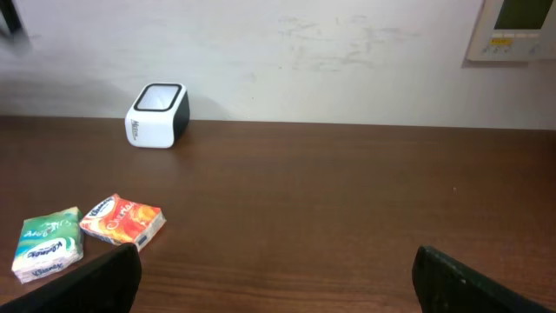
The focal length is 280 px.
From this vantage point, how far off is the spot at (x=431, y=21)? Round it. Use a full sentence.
The range from the camera to the spot at (x=431, y=21) is 52 cm.
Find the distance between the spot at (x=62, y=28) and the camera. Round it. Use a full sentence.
In this image, the depth of the spot at (x=62, y=28) is roughly 56 cm.
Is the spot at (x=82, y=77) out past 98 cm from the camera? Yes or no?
no
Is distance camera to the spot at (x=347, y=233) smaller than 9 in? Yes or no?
no
